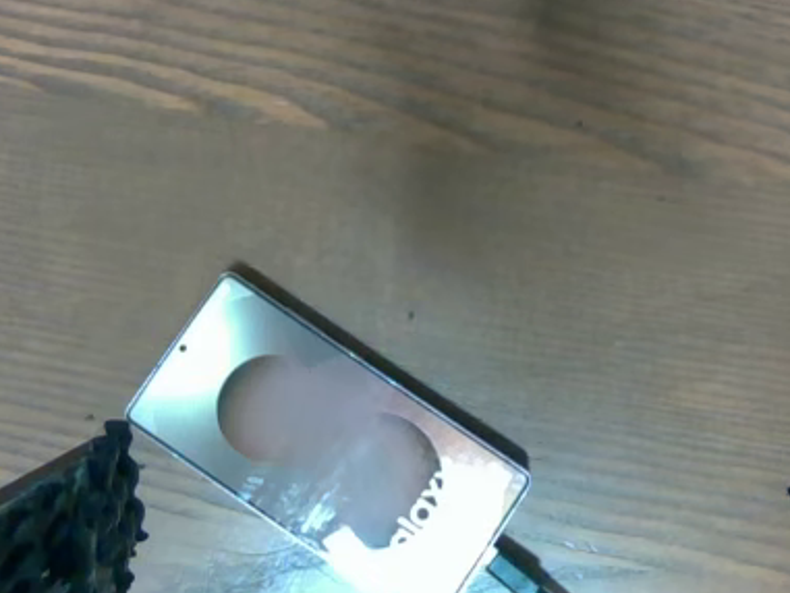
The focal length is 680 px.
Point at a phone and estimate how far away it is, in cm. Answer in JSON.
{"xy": [268, 405], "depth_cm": 28.9}
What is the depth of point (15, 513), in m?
0.072
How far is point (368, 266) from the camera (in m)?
0.308
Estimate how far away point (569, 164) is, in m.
0.321
